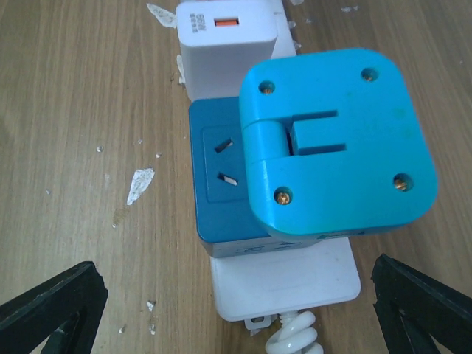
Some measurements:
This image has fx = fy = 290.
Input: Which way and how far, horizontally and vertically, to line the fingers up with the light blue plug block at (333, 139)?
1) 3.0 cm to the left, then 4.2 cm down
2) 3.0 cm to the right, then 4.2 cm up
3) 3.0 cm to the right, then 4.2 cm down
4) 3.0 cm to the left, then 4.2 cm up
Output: 2) 3.0 cm to the right, then 4.2 cm up
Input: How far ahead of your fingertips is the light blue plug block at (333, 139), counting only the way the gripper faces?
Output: 1.7 cm.
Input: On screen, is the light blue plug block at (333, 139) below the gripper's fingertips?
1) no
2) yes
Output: 1) no
